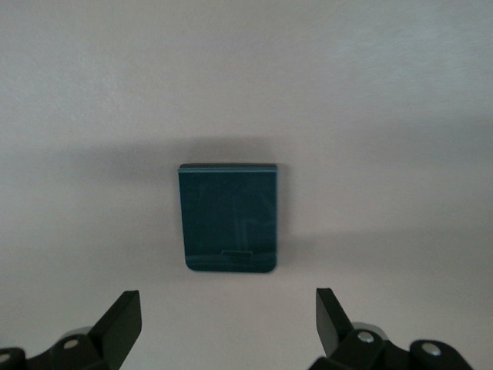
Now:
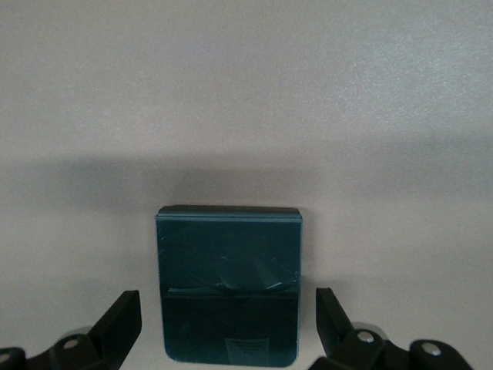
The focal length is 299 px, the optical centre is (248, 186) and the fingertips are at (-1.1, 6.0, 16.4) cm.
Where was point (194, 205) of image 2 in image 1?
[204, 163]
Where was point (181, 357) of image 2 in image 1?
[198, 267]
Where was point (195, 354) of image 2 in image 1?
[206, 266]
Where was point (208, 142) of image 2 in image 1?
[212, 118]
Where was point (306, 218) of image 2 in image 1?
[282, 171]
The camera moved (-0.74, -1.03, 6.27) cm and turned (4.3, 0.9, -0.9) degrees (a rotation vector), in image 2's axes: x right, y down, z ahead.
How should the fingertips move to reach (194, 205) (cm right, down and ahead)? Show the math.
Same point in image 1: (204, 163)
Lens distortion: small
Without the rotation = (204, 163) rotated by (-4.3, -0.9, 0.9) degrees = (200, 185)
Shift in y = 185 − 205 = -20 px
Pixels from centre = 185 − 186 = -1 px
Depth = (focal length × move down − pixels from centre × move ahead) / shift = (299 × (-1.03) − (-1) × 6.27) / (-20) = (-307.97 − (-6.27)) / (-20) = -301.7 / (-20) = 15.1 cm
Right of the camera = (x − centre x) × depth / focal length = (194 − 248) × 15.1 / 299 = -2.7 cm
Down from the camera = (y − centre y) × depth / focal length = (205 − 186) × 15.1 / 299 = 1.0 cm
From the fingertips = (right, down, depth) − fingertips = (-2.7, 1.0, 15.1) − (-1.1, 6.0, 16.4) = (-1.6, -5.0, -1.3) cm
Between the fingers? no
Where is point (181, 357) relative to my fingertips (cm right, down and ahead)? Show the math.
Same point in image 1: (198, 267)
Lens distortion: small
Without the rotation = (198, 267) rotated by (-4.3, -0.9, 0.9) degrees = (190, 291)
Shift in y = 291 − 357 = -66 px
Pixels from centre = 291 − 186 = 105 px
Depth = (focal length × move down − pixels from centre × move ahead) / shift = (299 × (-1.03) − 105 × 6.27) / (-66) = (-307.97 − 658.35) / (-66) = -966.32 / (-66) = 14.6 cm
Right of the camera = (x − centre x) × depth / focal length = (181 − 248) × 14.6 / 299 = -3.3 cm
Down from the camera = (y − centre y) × depth / focal length = (357 − 186) × 14.6 / 299 = 8.3 cm
From the fingertips = (right, down, depth) − fingertips = (-3.3, 8.3, 14.6) − (-1.1, 6.0, 16.4) = (-2.2, 2.3, -1.8) cm
Between the fingers? no
